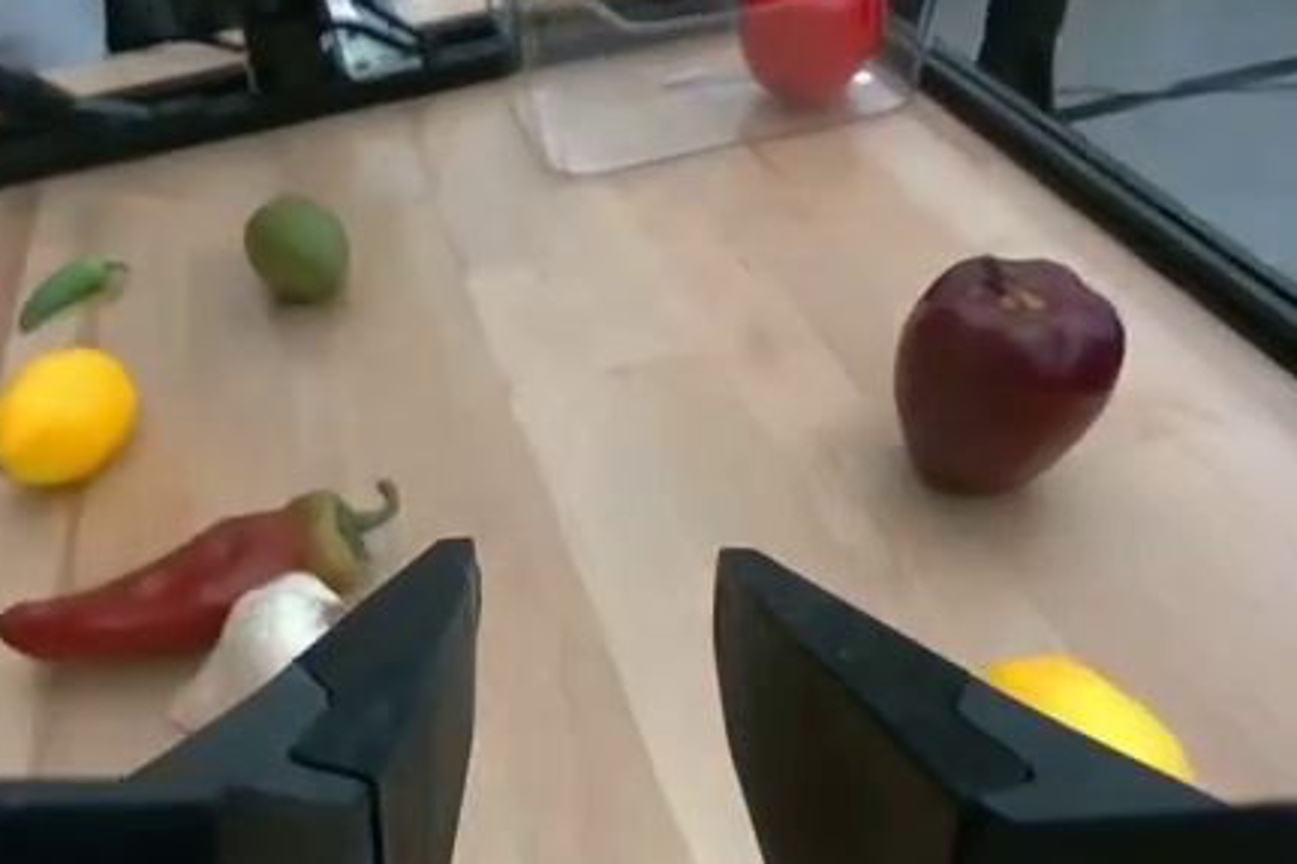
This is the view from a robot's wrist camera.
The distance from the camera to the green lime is 0.475 meters.
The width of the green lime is 0.050 meters.
